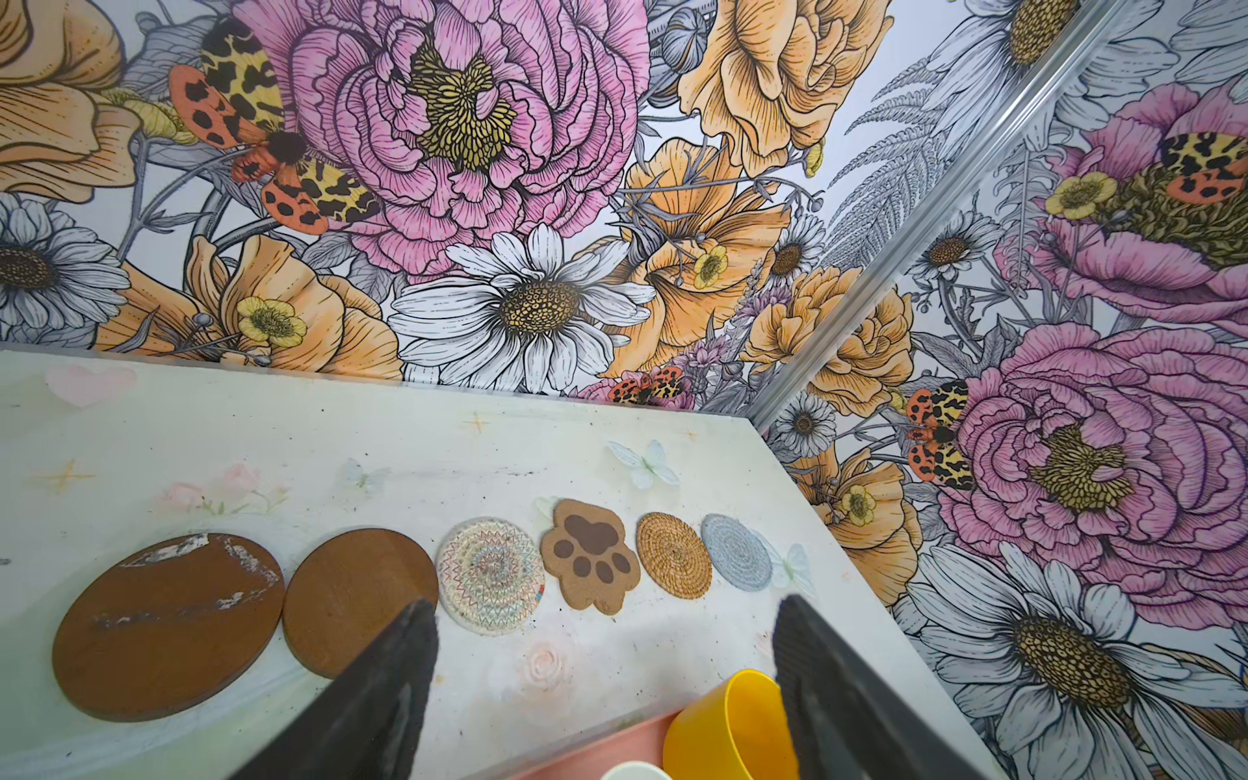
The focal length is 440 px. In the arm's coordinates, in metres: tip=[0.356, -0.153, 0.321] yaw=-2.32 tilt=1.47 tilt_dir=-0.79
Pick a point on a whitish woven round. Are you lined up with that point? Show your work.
Whitish woven round: pixel (491, 575)
Spot straight below the gripper: below the picture
Gap right in the picture ≈ 0.027 m
Gap up in the picture ≈ 0.201 m
Picture right, in the arm's axes = (cos(yaw), sin(yaw)) = (cos(-2.32), sin(-2.32)) = (-0.681, -0.732)
Picture up, in the arm's axes = (-sin(yaw), cos(yaw)) = (0.732, -0.681)
Move = gap right * picture right + gap up * picture up = 0.027 * (-0.681, -0.732) + 0.201 * (0.732, -0.681) = (0.129, -0.157) m
New position = tip + move = (0.356, -0.153) + (0.129, -0.157) = (0.485, -0.310) m
Length of the move = sqrt(0.129^2 + (-0.157)^2) = 0.203 m
Lined up (within 0.02 m)? 0.203 >= 0.02, so no
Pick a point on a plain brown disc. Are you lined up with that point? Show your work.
Plain brown disc: pixel (171, 624)
Spot straight below the gripper: below the picture
Gap right in the picture ≈ -0.169 m
Gap up in the picture ≈ 0.108 m
Picture right, in the arm's axes = (cos(yaw), sin(yaw)) = (cos(-2.32), sin(-2.32)) = (-0.681, -0.732)
Picture up, in the arm's axes = (-sin(yaw), cos(yaw)) = (0.732, -0.681)
Move = gap right * picture right + gap up * picture up = -0.169 * (-0.681, -0.732) + 0.108 * (0.732, -0.681) = (0.194, 0.050) m
New position = tip + move = (0.356, -0.153) + (0.194, 0.050) = (0.550, -0.103) m
Length of the move = sqrt(0.194^2 + 0.050^2) = 0.200 m
Lined up (within 0.02 m)? 0.200 >= 0.02, so no
